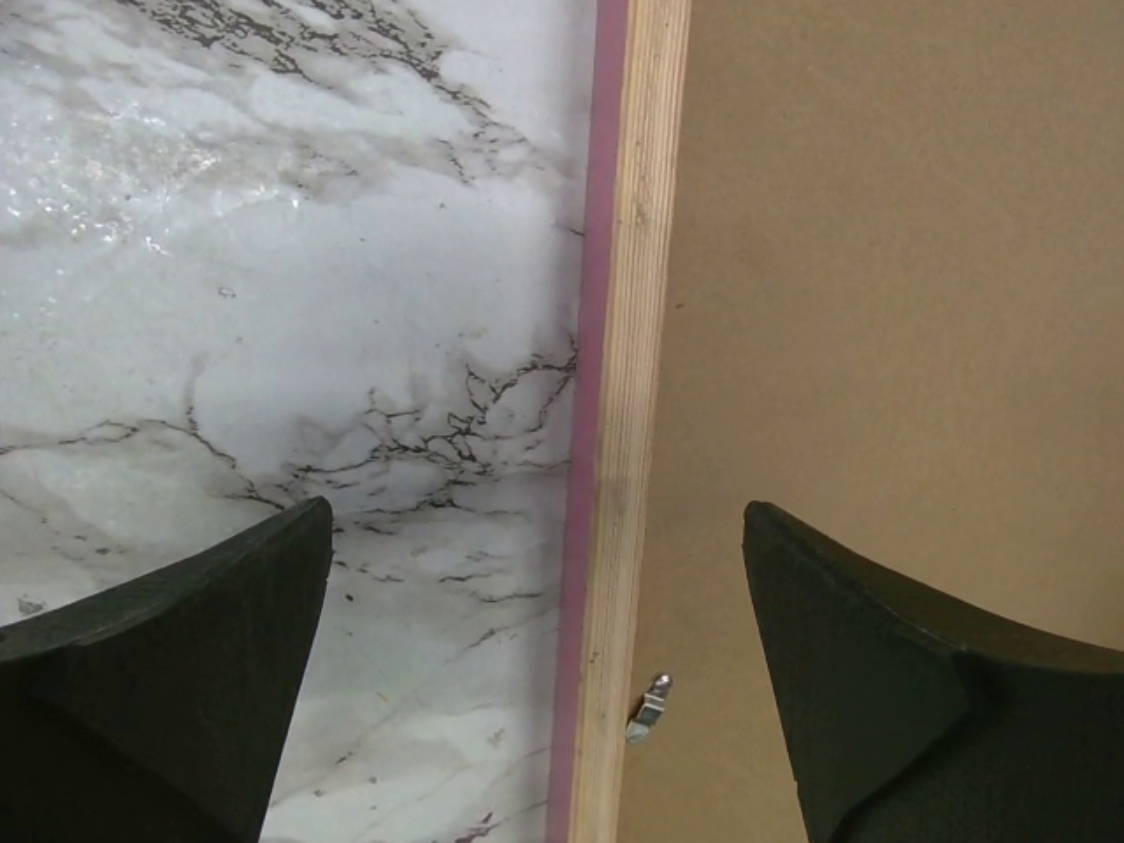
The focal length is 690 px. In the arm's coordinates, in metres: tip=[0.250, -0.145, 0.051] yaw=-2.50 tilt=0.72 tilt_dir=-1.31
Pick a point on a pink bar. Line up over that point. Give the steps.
Pink bar: pixel (587, 332)
Where the gripper would land: (497, 470)
Error right in the picture ≈ 0.024 m
Error up in the picture ≈ 0.036 m
Picture right, in the arm's axes = (cos(yaw), sin(yaw)) = (cos(-2.50), sin(-2.50)) = (-0.801, -0.598)
Picture up, in the arm's axes = (-sin(yaw), cos(yaw)) = (0.598, -0.801)
Move = error right × picture right + error up × picture up = 0.024 × (-0.801, -0.598) + 0.036 × (0.598, -0.801) = (0.002, -0.043) m
Target = tip + move = (0.250, -0.145) + (0.002, -0.043) = (0.252, -0.188) m
Distance to move = √(0.002² + (-0.043)²) = 0.043 m
Lined up already (within 0.02 m)? 0.043 ≥ 0.02, so no
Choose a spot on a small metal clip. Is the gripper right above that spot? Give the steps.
Small metal clip: pixel (654, 703)
Where the gripper would land: (497, 470)
Error right in the picture ≈ 0.048 m
Error up in the picture ≈ -0.080 m
Picture right, in the arm's axes = (cos(yaw), sin(yaw)) = (cos(-2.50), sin(-2.50)) = (-0.801, -0.598)
Picture up, in the arm's axes = (-sin(yaw), cos(yaw)) = (0.598, -0.801)
Move = error right × picture right + error up × picture up = 0.048 × (-0.801, -0.598) + (-0.080) × (0.598, -0.801) = (-0.086, 0.035) m
Target = tip + move = (0.250, -0.145) + (-0.086, 0.035) = (0.164, -0.110) m
Distance to move = √((-0.086)² + 0.035²) = 0.093 m
Lined up (within 0.02 m)? 0.093 ≥ 0.02, so no
